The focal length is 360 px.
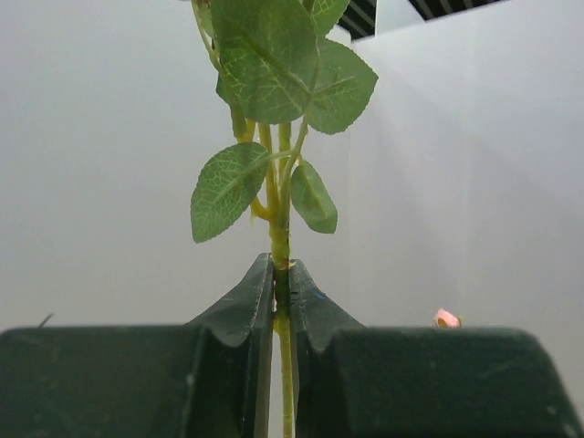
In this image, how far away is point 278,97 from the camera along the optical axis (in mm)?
100

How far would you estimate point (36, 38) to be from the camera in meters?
0.362

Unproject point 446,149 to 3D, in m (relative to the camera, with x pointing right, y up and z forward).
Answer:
(0.323, 0.146, 0.711)

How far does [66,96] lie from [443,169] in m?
0.649

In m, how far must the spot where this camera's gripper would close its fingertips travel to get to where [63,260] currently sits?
0.320

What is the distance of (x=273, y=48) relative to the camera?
0.304 ft

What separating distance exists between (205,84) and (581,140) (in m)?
0.621

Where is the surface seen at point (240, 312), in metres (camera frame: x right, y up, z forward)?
(-0.011, -0.022, 0.087)

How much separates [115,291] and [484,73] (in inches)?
28.46

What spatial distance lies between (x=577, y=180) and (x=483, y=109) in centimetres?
20.0

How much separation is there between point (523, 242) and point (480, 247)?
0.071 m

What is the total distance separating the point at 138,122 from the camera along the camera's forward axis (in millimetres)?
448

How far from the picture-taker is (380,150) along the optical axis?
2.581ft

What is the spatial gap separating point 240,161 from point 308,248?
25.43 inches

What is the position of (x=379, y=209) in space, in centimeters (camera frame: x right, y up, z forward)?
(21.0, 2.9, 79.6)

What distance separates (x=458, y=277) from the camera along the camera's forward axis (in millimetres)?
710

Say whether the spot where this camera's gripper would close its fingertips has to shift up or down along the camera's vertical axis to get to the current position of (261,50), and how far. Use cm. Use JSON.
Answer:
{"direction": "up", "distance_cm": 6.2}

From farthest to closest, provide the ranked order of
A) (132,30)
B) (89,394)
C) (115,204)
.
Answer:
(132,30) > (115,204) > (89,394)

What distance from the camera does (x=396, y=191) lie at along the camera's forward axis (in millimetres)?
772

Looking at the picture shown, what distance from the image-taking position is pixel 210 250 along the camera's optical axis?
1.767 ft

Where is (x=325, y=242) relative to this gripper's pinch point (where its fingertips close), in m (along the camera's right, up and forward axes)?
(0.090, -0.026, 0.637)

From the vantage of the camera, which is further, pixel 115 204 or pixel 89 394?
pixel 115 204

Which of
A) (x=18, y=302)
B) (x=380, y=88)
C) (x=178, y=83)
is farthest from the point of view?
(x=380, y=88)

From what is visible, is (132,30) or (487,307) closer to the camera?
(132,30)

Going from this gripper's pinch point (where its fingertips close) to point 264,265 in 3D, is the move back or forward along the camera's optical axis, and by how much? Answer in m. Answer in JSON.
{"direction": "back", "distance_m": 0.022}

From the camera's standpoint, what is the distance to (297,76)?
99 millimetres
